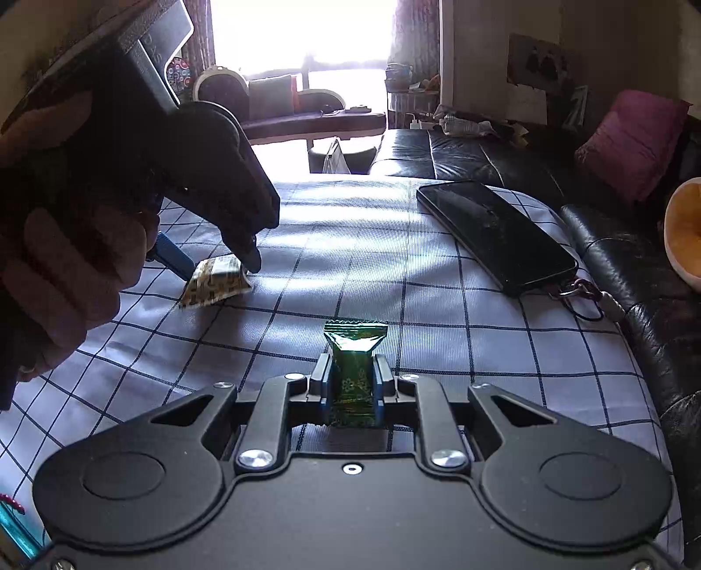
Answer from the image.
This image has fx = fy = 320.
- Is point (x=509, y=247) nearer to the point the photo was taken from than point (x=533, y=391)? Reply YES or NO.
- NO
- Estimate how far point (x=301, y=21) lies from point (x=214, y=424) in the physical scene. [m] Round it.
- They're about 3.1 metres apart.
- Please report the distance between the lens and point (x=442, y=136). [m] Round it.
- 1.6 metres or so.
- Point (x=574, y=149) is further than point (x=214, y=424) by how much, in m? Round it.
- Around 1.4 metres deeper.
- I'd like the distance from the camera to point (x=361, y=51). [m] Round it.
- Looks like 2.3 metres.
